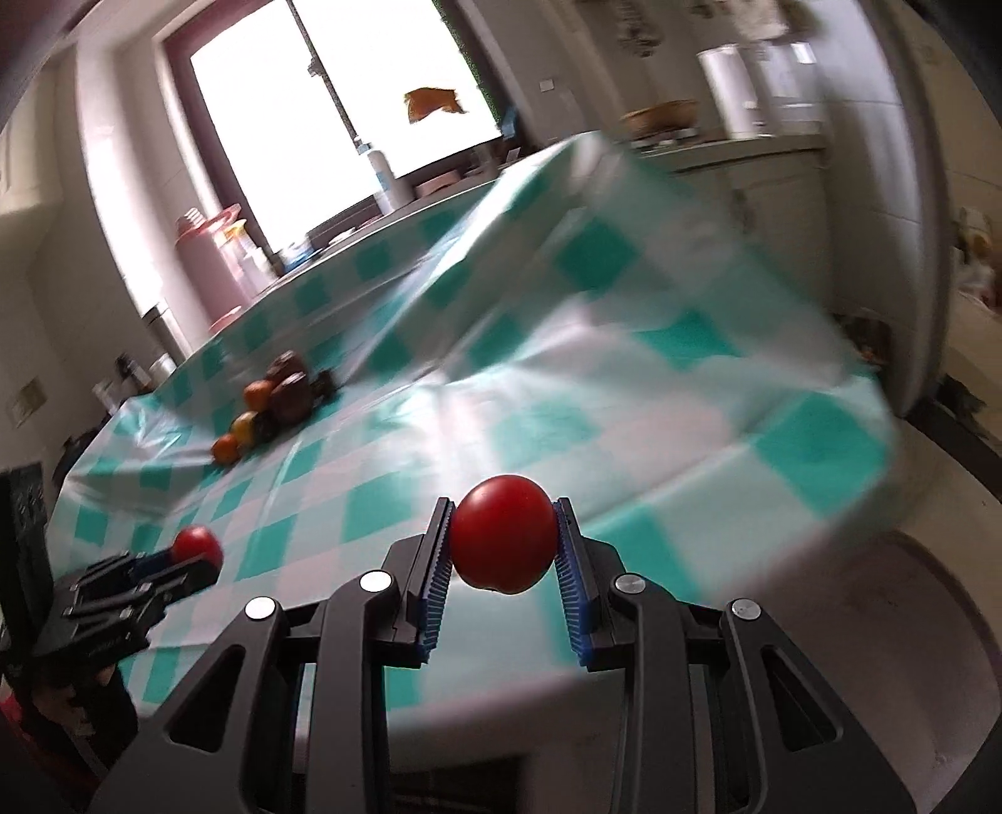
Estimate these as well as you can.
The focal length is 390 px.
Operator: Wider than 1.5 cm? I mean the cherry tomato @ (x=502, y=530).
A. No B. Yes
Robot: B
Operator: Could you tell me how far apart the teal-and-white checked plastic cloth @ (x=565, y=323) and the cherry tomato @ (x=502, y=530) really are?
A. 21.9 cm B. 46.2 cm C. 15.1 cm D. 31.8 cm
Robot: A
